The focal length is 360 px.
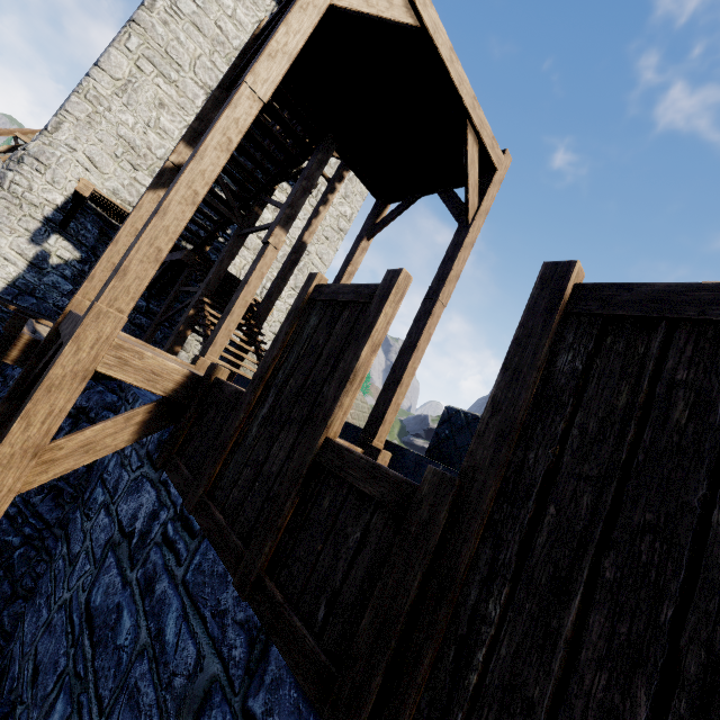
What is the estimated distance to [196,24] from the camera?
38.6ft

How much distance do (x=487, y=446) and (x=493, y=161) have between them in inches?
256

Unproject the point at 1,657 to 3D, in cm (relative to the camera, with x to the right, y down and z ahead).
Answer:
(-408, 339, 410)

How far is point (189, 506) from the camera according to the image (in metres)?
2.80

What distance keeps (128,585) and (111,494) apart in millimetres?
1524

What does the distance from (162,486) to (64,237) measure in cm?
1039

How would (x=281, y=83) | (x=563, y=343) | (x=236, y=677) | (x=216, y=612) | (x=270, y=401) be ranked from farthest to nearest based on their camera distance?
(x=281, y=83) → (x=270, y=401) → (x=216, y=612) → (x=236, y=677) → (x=563, y=343)

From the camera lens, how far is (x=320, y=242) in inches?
632

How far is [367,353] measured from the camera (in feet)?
7.63

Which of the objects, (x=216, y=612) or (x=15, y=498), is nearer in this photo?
(x=216, y=612)

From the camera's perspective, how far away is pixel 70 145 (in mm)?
9984

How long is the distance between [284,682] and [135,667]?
1.53 metres

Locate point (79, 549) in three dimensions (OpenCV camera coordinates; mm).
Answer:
(-3171, 2141, 4066)

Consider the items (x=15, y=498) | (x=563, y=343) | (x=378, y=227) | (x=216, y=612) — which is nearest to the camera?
(x=563, y=343)

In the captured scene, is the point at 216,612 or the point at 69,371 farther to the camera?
the point at 69,371

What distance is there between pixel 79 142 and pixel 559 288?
13538 millimetres

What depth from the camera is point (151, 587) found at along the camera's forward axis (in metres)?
2.80

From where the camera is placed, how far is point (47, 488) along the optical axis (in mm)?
5074

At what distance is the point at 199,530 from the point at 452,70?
6.72 meters

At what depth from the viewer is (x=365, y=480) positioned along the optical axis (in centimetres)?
186

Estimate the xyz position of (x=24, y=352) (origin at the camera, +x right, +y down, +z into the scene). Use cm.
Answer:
(-526, -11, 564)

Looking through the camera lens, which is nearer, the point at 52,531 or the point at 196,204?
the point at 196,204

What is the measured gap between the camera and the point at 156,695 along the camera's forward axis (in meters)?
2.23
